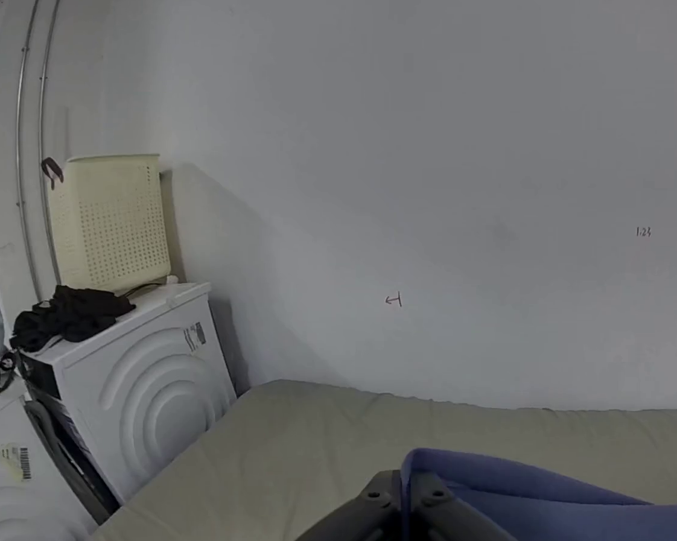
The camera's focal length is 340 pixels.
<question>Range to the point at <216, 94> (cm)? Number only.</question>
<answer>106.5</answer>
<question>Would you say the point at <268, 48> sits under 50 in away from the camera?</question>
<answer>yes</answer>
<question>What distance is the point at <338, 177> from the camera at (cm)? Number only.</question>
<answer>92.6</answer>
